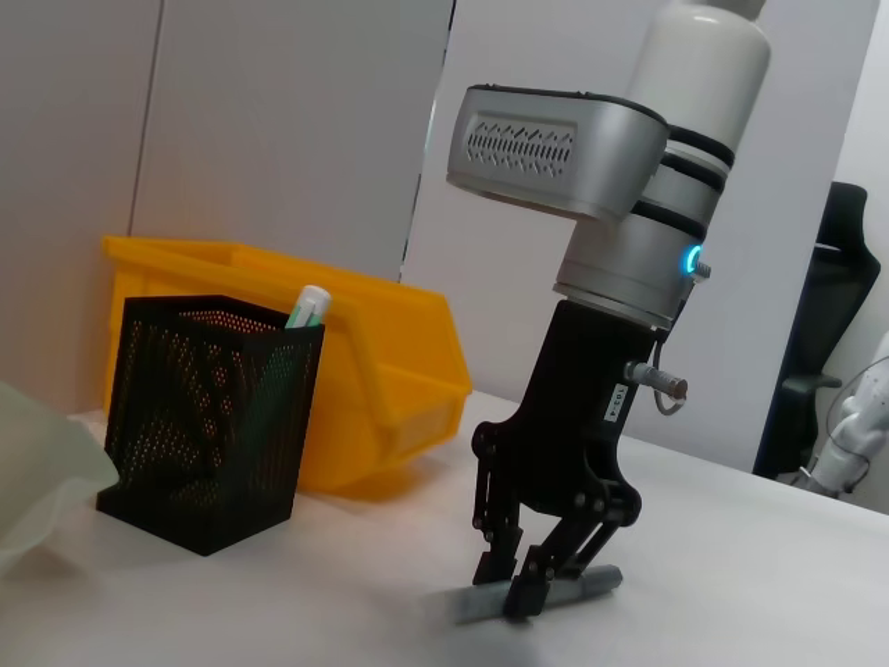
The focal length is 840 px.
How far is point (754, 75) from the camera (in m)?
0.338
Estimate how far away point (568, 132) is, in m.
0.309
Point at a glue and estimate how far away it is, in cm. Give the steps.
Pixel: (310, 303)
Edge pixels: (302, 326), (321, 287)
Apparent size = √((321 - 302)² + (326 - 287)²) = 43 px
Actual size ≈ 2.2 cm
Depth = focal length · actual size / apparent size = 840 · 2.2 / 43 = 43.0 cm
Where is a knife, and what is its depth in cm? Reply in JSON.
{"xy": [591, 584], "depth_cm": 44.3}
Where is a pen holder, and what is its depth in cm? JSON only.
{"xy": [209, 416], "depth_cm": 39.7}
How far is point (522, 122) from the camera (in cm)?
32.3
